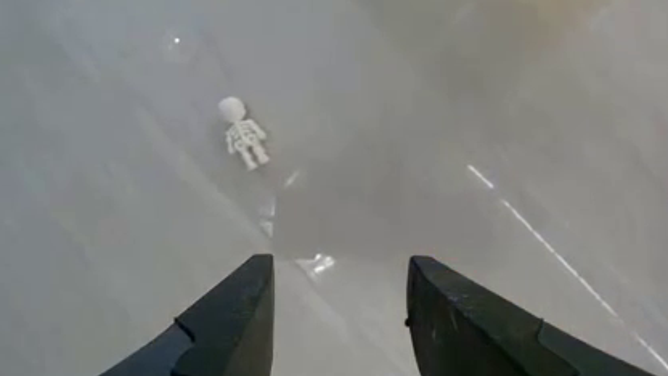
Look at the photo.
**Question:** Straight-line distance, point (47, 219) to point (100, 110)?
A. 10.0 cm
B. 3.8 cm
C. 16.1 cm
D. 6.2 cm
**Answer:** D. 6.2 cm

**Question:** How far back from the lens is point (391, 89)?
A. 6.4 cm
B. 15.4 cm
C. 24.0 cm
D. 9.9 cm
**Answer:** C. 24.0 cm

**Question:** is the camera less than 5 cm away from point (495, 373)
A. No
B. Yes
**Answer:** A. No

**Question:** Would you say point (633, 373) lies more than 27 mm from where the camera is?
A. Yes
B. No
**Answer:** A. Yes

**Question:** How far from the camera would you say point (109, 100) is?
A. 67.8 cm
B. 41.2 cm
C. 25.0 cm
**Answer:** C. 25.0 cm

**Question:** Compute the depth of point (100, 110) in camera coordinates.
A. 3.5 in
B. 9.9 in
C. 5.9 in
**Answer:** B. 9.9 in

